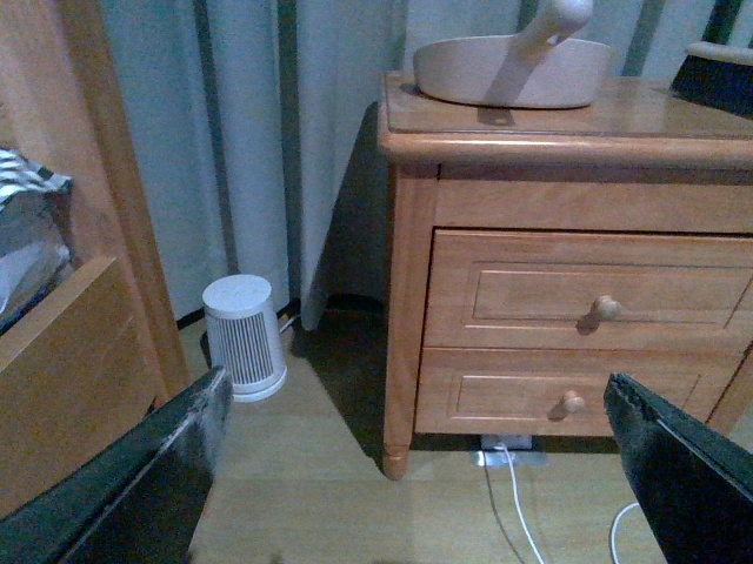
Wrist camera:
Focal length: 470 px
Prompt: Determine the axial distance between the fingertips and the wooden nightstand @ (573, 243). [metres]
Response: 0.331

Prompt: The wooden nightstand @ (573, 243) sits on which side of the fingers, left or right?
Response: right

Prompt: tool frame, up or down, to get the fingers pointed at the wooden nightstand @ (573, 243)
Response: down

